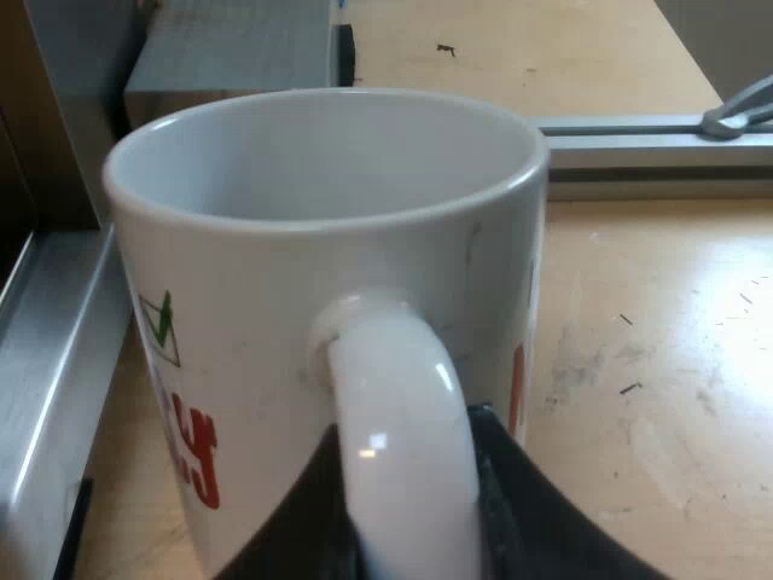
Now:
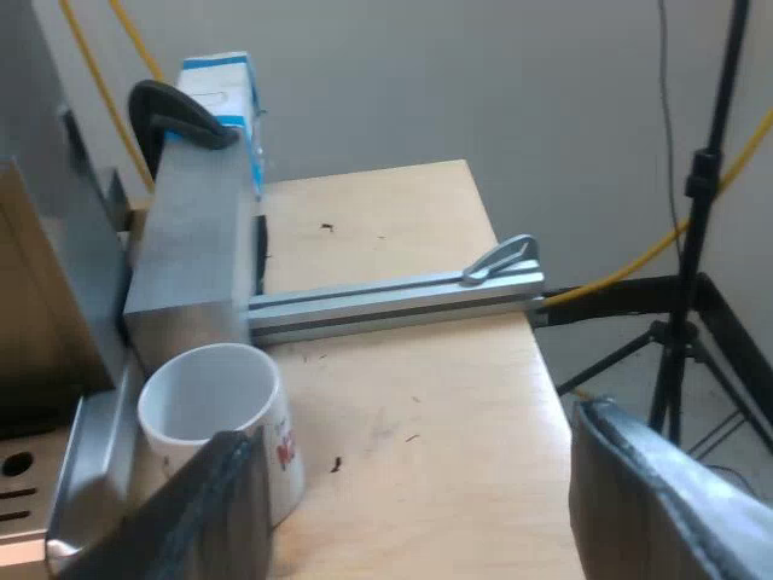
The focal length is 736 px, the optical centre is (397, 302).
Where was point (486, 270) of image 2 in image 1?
[743, 117]
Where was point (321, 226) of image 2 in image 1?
[437, 48]
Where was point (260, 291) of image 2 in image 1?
hidden
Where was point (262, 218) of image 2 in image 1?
[346, 29]
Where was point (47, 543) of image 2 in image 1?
out of view
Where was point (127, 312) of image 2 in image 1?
[131, 90]
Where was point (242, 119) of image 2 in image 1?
out of view
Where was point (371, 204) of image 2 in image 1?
[511, 28]
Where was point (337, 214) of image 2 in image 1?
[461, 35]
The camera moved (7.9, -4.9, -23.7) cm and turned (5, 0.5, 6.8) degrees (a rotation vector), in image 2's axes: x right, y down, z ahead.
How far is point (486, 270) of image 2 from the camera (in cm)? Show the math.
Match in image 1: (743, 117)
Lens distortion: small
Corrected for the turn = (743, 117) rotated by (-5, -0.5, -6.8) degrees = (708, 146)
Disparity in x = 708 − 486 = 222 px
Pixels from centre = 708 − 397 = 311 px
Depth = (focal length × move right − pixels from centre × move ahead) ÷ disparity = (736 × 7.9 − 311 × (-23.7)) ÷ 222 = (5814.4 − (-7370.7)) ÷ 222 = 13185.1 ÷ 222 = 59.4 cm
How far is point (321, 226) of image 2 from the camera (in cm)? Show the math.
Match in image 1: (437, 48)
Lens distortion: small
Corrected for the turn = (437, 48) rotated by (-5, -0.5, -6.8) degrees = (404, 115)
Disparity in y = 115 − 226 = -111 px
Pixels from centre = 115 − 302 = -187 px
Depth = (focal length × move down − pixels from centre × move ahead) ÷ disparity = (736 × (-4.9) − (-187) × (-23.7)) ÷ (-111) = (-3606.4 − 4431.9) ÷ (-111) = -8038.3 ÷ (-111) = 72.4 cm
